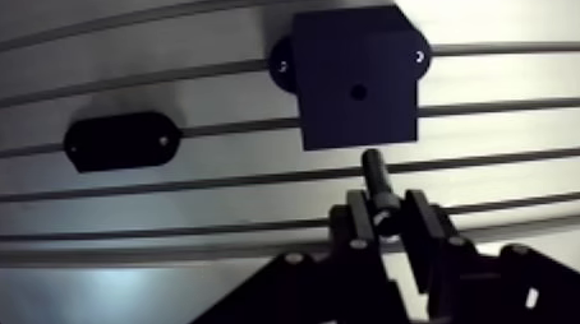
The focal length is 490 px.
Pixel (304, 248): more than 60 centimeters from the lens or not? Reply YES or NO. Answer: NO
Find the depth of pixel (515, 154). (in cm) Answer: 39.6 centimeters
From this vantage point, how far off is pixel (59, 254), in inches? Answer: 18.3 inches
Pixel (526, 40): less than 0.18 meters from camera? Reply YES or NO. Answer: NO
